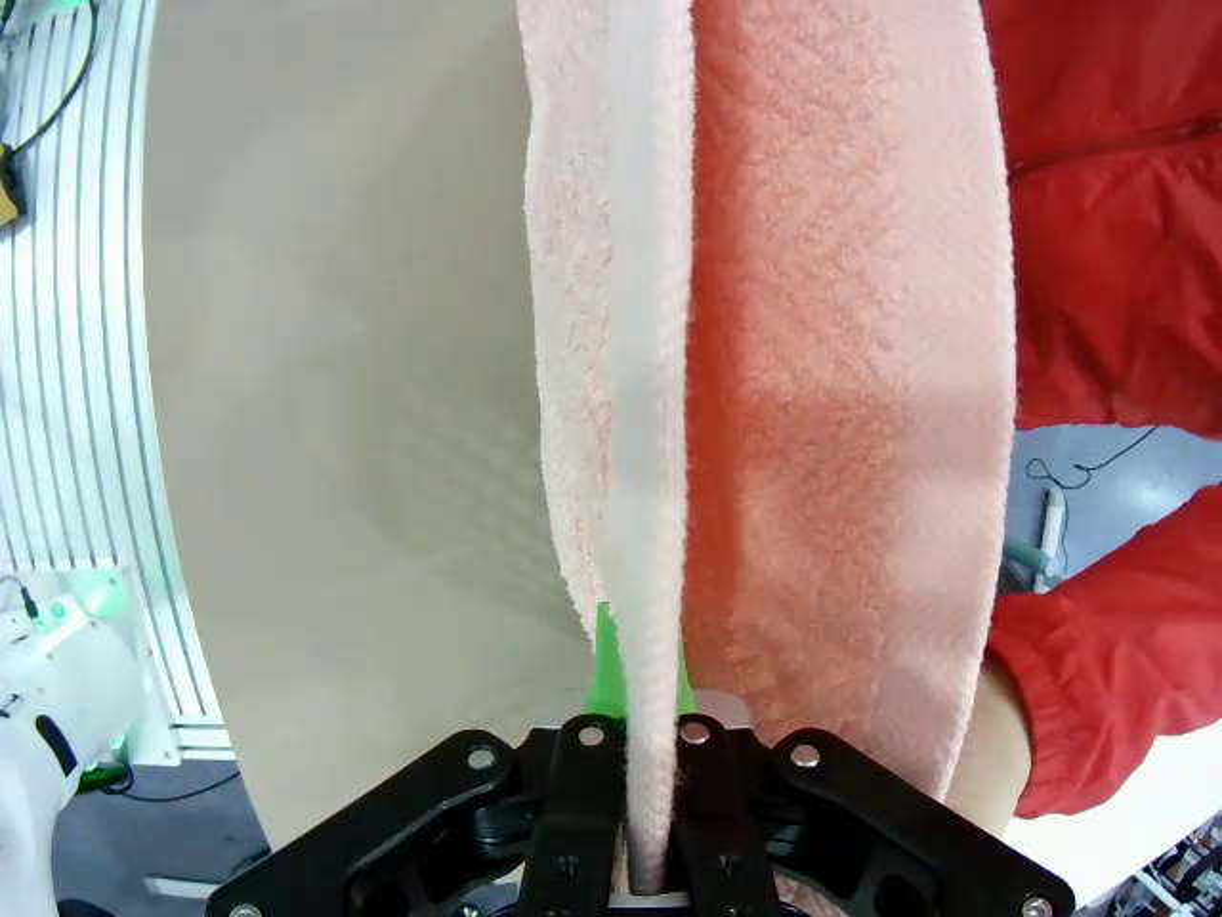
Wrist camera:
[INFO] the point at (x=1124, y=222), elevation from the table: 20.8 centimeters.
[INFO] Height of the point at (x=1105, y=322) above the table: 18.4 centimeters.
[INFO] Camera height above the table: 48.8 centimeters.
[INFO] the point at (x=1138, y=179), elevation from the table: 22.1 centimeters.
